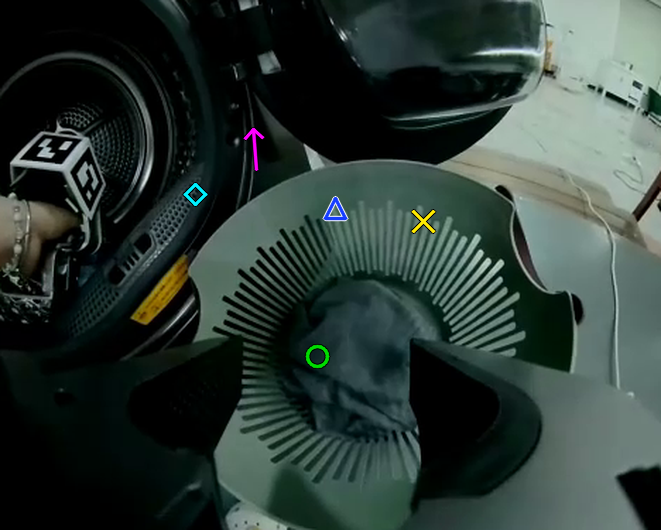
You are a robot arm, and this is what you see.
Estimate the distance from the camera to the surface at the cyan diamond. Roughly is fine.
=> Measured from the camera, the surface at the cyan diamond is 22cm away.
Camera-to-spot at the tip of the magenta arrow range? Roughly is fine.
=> From where the picture was taken, the spot at the tip of the magenta arrow is about 22cm away.
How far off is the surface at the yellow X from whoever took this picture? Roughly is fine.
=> The depth of the surface at the yellow X is 27cm.
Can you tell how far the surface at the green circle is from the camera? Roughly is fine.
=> The camera sees the surface at the green circle at a depth of 28cm.
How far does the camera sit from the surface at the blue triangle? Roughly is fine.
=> The image puts the surface at the blue triangle at a depth of 29cm.
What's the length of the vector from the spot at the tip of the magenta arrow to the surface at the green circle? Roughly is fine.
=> The straight-line distance between the spot at the tip of the magenta arrow and the surface at the green circle is 30cm.
